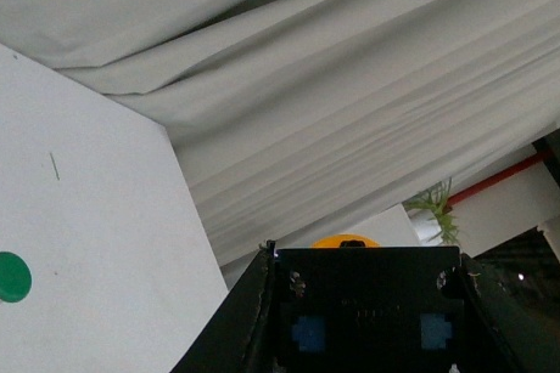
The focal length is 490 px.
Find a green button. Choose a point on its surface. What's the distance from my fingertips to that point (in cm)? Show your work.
Where the fingertips would meet: pixel (358, 250), depth ≈ 10.2 cm
Green button: pixel (6, 272), depth ≈ 33.9 cm
Ahead = object depth - fingertip depth = 33.9 - 10.2 = 23.7 cm
Right of the fingertips ≈ -22.7 cm
Down from the fingertips ≈ 6.6 cm
Distance = √(ahead² + right² + down²) = √(23.7² + (-22.7)² + 6.6²) = 33.5 cm
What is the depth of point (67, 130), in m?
0.638
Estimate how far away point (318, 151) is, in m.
1.176
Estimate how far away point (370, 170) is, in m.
1.468
